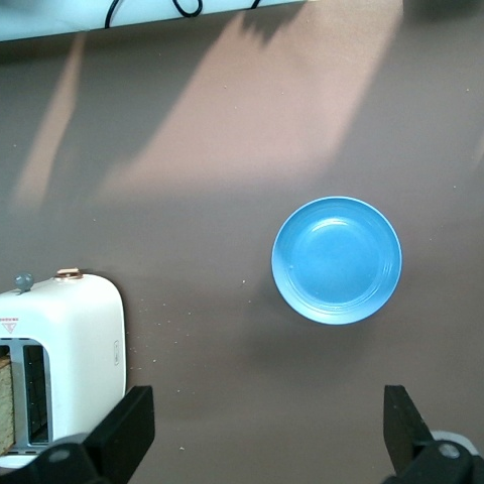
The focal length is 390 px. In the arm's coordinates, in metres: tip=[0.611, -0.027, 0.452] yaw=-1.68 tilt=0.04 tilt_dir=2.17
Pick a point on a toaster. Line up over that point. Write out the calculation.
Toaster: at (59, 330)
Going straight down, the gripper lands at: (296, 253)
Gap right in the picture ≈ -0.288 m
Gap up in the picture ≈ -0.071 m
Picture right, in the arm's axes = (cos(yaw), sin(yaw)) = (cos(-1.68), sin(-1.68)) = (-0.109, -0.994)
Picture up, in the arm's axes = (-sin(yaw), cos(yaw)) = (0.994, -0.109)
Move = gap right × picture right + gap up × picture up = -0.288 × (-0.109, -0.994) + (-0.071) × (0.994, -0.109) = (-0.039, 0.294) m
Goal = tip + move = (0.611, -0.027) + (-0.039, 0.294) = (0.572, 0.267) m
Distance to move = √((-0.039)² + 0.294²) = 0.297 m
Lined up already (within 0.02 m)? 0.297 ≥ 0.02, so no
